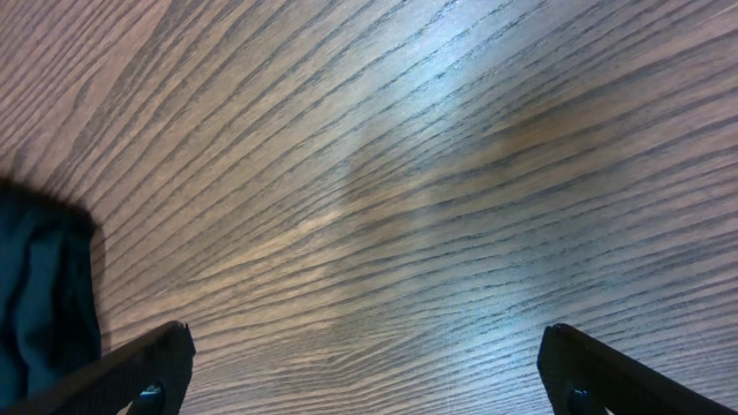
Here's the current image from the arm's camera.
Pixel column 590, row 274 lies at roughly 151 millimetres from the camera.
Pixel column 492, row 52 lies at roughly 138 millimetres from the camera.
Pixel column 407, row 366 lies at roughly 191 millimetres from the camera.
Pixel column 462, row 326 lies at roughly 175 millimetres from the camera.
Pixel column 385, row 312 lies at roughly 185 millimetres from the camera.
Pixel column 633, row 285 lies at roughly 147 millimetres from the camera.
